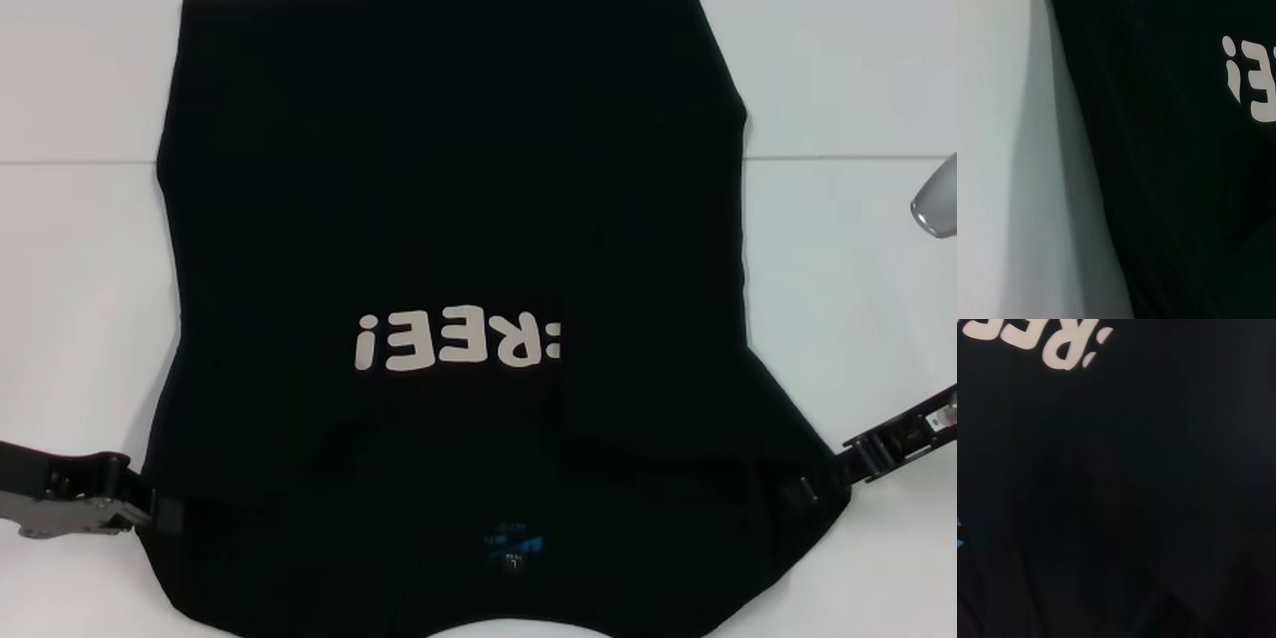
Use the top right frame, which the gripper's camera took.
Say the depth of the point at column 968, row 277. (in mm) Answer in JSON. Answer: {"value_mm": 162}
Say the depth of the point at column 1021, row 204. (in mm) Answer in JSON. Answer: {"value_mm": 181}
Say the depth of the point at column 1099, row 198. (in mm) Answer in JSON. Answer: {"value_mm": 208}
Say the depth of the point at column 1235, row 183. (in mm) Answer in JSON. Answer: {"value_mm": 263}
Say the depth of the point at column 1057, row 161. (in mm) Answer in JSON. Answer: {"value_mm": 196}
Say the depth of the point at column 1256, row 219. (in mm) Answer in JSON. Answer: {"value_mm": 263}
